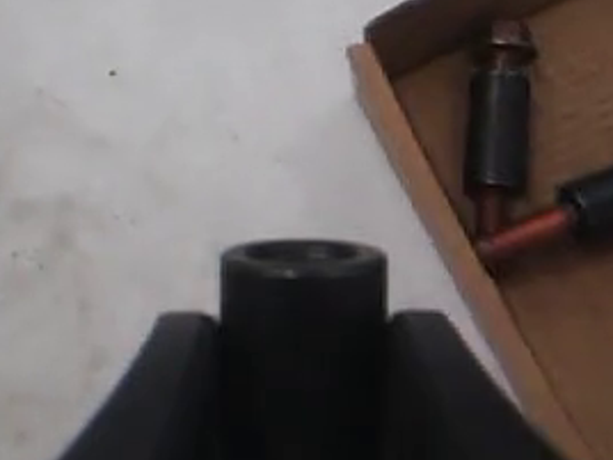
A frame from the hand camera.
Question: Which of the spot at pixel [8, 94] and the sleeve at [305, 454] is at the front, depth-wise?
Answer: The sleeve at [305, 454]

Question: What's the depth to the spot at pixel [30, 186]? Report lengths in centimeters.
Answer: 32.0 cm

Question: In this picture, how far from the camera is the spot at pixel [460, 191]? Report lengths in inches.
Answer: 12.5 in

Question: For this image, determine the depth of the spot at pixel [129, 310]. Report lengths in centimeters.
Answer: 31.5 cm

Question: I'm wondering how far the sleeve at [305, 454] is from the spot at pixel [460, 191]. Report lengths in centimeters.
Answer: 21.2 cm

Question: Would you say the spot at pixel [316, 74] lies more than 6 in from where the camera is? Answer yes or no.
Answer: Yes

